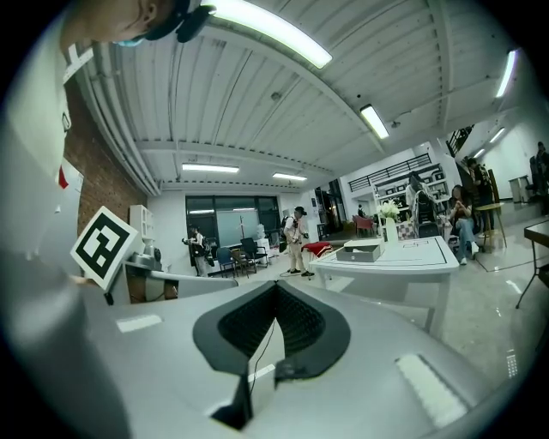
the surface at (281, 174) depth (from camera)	3247 mm
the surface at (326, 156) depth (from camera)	3178 mm
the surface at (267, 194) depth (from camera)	4943 mm
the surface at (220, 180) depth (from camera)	3721 mm
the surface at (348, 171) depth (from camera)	3787 mm
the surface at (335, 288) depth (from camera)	735 mm
